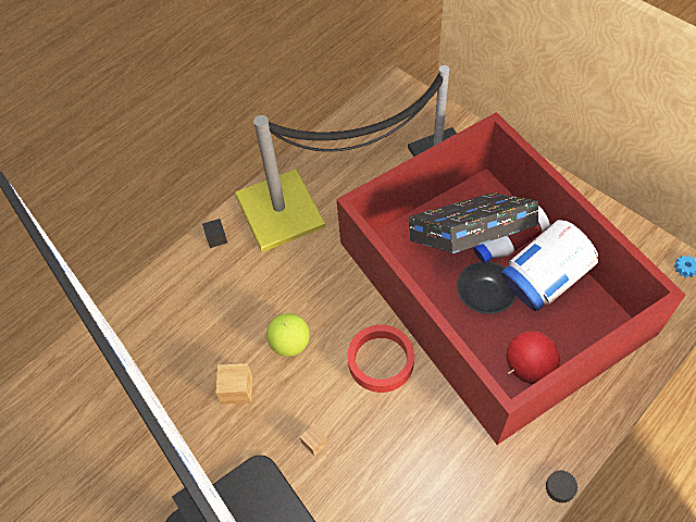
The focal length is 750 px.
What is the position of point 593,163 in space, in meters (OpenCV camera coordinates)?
(0.477, -0.189, 1.451)

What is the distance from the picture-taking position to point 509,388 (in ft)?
3.475

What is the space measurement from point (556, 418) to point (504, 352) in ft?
0.383

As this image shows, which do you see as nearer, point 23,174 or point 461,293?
point 461,293

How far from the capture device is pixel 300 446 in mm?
1032

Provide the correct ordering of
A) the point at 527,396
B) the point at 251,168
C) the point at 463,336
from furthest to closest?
the point at 251,168 → the point at 463,336 → the point at 527,396

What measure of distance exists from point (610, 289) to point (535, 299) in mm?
156

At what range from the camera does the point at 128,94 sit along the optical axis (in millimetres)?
2641

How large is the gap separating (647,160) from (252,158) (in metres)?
1.414

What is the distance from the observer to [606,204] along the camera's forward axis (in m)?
1.222

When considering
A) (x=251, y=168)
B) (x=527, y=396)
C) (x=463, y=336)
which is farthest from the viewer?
(x=251, y=168)

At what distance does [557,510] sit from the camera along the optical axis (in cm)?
97.1

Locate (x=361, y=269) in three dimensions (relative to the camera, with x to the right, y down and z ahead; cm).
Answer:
(2.1, 1.3, 117.4)

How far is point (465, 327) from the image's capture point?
1113 mm

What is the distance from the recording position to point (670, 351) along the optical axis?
3.546 ft

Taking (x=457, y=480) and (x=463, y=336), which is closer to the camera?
(x=457, y=480)

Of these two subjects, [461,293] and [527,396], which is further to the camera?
[461,293]

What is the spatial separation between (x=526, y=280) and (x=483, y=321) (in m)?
0.111

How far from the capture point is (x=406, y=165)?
44.53 inches

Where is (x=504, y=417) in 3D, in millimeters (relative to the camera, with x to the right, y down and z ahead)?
(197, 197, 940)

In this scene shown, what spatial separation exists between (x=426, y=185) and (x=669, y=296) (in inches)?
15.78

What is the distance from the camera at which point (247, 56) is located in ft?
8.909

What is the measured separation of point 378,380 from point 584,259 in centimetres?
33.3
